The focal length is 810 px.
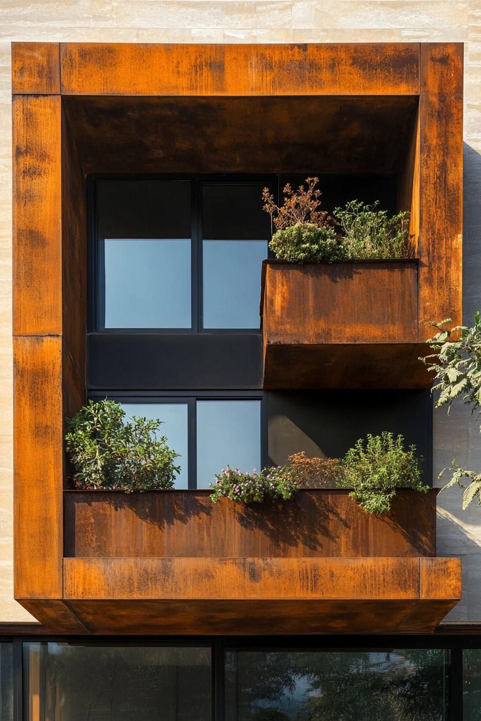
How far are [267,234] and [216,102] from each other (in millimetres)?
1928

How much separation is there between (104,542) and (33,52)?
5.24 m

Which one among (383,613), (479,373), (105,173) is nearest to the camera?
(479,373)

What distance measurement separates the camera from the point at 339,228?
10.1m

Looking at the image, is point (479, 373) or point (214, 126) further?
point (214, 126)

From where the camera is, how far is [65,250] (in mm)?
8719

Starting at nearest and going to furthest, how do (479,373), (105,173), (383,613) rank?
(479,373)
(383,613)
(105,173)

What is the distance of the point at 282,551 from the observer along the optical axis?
826cm

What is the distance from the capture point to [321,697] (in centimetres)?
962

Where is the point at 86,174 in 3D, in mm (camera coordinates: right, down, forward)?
(-1956, -2358, 10219)

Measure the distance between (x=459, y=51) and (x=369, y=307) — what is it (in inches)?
115

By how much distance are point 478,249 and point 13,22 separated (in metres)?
6.41

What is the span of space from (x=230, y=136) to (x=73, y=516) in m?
4.71

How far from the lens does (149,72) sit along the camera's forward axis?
875cm

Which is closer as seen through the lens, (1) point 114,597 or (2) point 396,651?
(1) point 114,597

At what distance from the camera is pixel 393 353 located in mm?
8852

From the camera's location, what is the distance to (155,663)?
969 centimetres

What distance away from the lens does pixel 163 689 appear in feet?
31.6

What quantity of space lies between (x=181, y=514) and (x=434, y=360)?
3284 millimetres

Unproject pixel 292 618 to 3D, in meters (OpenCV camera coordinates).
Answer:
(0.58, 2.84, 8.88)

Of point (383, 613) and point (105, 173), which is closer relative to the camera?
point (383, 613)

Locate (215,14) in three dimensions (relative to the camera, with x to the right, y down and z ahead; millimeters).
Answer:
(-311, -4315, 10055)

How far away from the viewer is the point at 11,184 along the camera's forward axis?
989cm
